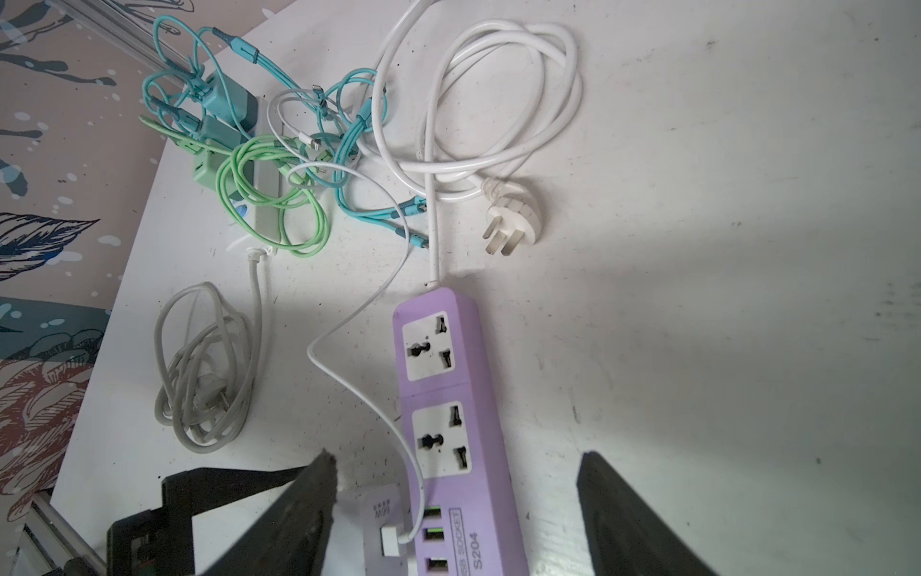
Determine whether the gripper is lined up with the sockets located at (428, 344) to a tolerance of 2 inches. Yep.
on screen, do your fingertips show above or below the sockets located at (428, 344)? Below.
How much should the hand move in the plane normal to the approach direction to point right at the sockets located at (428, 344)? 2 centimeters to the left, then 4 centimeters down.
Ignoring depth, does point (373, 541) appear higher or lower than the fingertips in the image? Lower.
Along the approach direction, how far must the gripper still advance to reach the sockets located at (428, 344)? ~10 centimeters.
